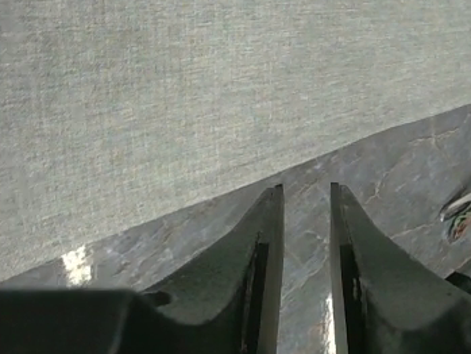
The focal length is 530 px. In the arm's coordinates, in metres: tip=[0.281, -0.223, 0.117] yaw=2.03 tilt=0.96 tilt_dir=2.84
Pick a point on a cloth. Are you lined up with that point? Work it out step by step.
Cloth: at (146, 7)
Spot straight below the gripper: (132, 132)
Error right in the picture ≈ 0.010 m
Error up in the picture ≈ 0.051 m
Picture right, in the arm's axes = (cos(yaw), sin(yaw)) = (cos(2.03), sin(2.03)) = (-0.443, 0.896)
Picture up, in the arm's axes = (-sin(yaw), cos(yaw)) = (-0.896, -0.443)
Move = error right × picture right + error up × picture up = 0.010 × (-0.443, 0.896) + 0.051 × (-0.896, -0.443) = (-0.050, -0.014) m
New position = tip + move = (0.281, -0.223) + (-0.050, -0.014) = (0.231, -0.237) m
Distance to move = √((-0.050)² + (-0.014)²) = 0.052 m
Lined up (within 0.02 m)? 0.052 ≥ 0.02, so no
